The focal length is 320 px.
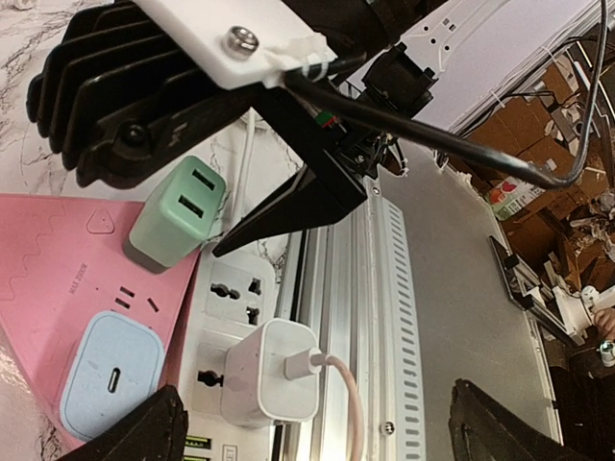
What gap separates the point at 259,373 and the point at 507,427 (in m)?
0.086

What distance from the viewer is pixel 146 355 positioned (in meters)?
0.088

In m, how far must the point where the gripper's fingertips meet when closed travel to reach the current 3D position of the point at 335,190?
0.078

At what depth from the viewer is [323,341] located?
0.230 m

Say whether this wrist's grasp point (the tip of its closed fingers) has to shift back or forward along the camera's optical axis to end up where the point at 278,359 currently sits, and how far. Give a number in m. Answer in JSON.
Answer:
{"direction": "forward", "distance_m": 0.028}

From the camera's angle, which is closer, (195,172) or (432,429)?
(195,172)

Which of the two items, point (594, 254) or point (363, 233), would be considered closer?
point (363, 233)

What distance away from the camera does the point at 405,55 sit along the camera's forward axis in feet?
1.147

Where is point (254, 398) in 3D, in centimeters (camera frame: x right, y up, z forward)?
(-2.2, -6.0, 11.0)

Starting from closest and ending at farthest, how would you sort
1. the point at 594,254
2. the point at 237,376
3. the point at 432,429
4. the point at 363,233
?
the point at 237,376
the point at 432,429
the point at 363,233
the point at 594,254

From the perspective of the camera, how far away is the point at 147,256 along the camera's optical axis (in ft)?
0.452

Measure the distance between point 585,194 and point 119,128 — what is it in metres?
3.200

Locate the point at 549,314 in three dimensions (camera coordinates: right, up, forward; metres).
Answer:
(0.534, -0.176, 0.590)

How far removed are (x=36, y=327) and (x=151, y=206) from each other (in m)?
0.071

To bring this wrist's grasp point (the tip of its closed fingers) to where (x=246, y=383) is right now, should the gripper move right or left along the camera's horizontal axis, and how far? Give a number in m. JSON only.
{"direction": "left", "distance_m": 0.028}

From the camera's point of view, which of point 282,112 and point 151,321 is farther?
point 151,321

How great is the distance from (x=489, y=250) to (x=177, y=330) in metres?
0.605

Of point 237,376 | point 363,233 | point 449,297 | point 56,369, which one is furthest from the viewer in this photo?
point 449,297

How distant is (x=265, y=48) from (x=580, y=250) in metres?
3.411

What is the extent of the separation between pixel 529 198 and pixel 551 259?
7.387ft

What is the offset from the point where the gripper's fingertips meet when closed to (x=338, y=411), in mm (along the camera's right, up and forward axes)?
(16, -68, 110)

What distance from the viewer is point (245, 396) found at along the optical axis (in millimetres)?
117

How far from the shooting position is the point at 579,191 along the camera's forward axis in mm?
2107

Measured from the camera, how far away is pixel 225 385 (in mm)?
137

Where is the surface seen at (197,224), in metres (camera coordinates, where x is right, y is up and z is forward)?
(-0.048, 0.005, 0.127)

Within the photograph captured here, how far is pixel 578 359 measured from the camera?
5.296 ft

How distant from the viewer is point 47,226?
11.5 cm
